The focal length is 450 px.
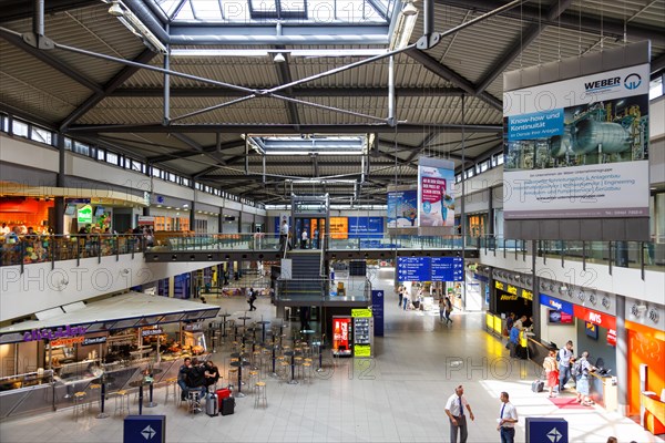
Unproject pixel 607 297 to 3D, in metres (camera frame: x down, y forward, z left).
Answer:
(2.02, 12.02, -7.33)

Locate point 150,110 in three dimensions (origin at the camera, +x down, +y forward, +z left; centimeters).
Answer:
(-487, 1977, 798)

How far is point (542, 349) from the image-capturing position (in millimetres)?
15961

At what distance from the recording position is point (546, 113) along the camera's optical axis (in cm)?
709

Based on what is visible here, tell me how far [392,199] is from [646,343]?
10253mm

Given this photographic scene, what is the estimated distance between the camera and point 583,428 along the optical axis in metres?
10.6

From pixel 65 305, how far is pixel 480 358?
1470 cm

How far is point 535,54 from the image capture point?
13266 mm

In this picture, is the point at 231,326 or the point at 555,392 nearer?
the point at 555,392

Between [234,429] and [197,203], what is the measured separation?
28913mm

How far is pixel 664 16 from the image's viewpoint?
10047mm

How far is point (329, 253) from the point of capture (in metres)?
23.5

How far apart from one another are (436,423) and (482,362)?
6752 millimetres

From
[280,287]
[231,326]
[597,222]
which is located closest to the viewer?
[597,222]

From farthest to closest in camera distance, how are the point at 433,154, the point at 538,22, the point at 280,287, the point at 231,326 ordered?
the point at 433,154
the point at 231,326
the point at 280,287
the point at 538,22

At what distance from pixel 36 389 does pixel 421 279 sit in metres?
13.6

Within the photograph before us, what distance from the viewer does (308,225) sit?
25203mm

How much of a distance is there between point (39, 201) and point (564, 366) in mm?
21258

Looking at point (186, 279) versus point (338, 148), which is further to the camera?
point (186, 279)

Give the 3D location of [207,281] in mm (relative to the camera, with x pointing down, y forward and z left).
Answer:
(5163, 38625, 10658)

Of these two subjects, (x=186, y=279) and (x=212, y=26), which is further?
(x=186, y=279)

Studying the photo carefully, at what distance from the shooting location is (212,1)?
1379 cm

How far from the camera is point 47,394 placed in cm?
1191
